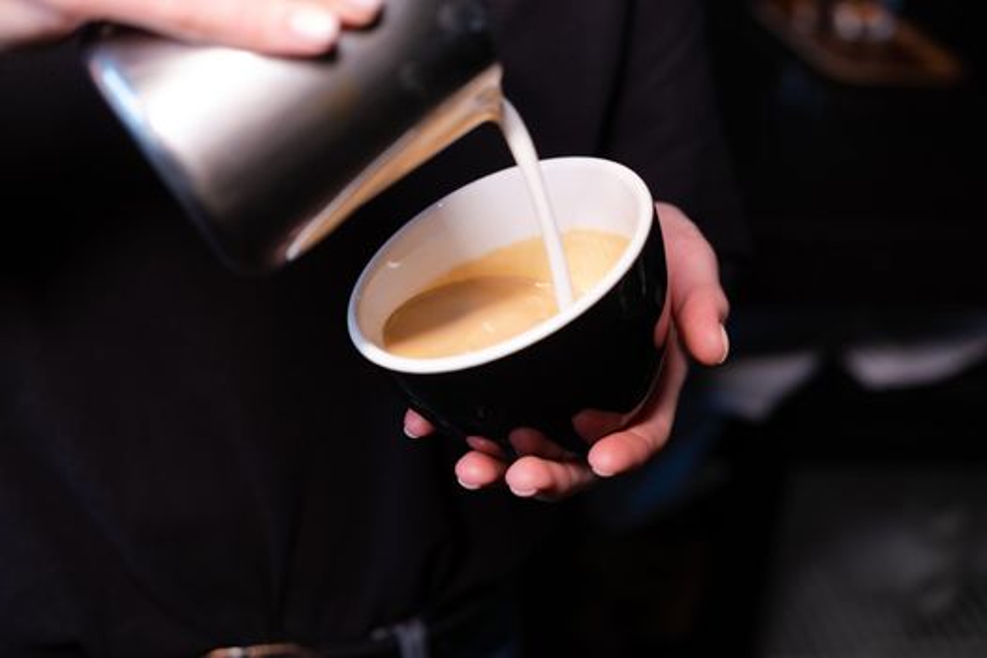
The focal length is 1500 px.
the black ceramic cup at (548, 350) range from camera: 42.9 cm
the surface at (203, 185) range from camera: 37.7 cm
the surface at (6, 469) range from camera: 52.7 cm
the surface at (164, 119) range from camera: 37.3 cm
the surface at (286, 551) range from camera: 56.4 cm
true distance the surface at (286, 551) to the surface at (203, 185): 22.2 cm
